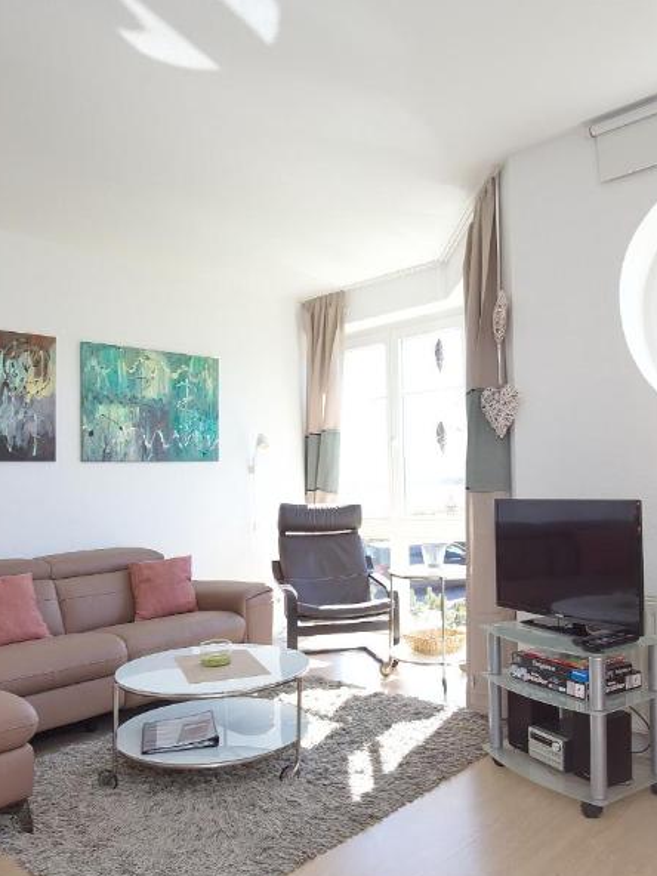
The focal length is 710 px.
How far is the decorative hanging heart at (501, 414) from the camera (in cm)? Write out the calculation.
Opposite edges: (502, 385), (502, 438)
Real size ≈ 26.4 cm
Size in the image = 438 - 385 = 53 px
Distance = focal length × real size / size in the image = 710 × 26.4 / 53 = 353.7 cm
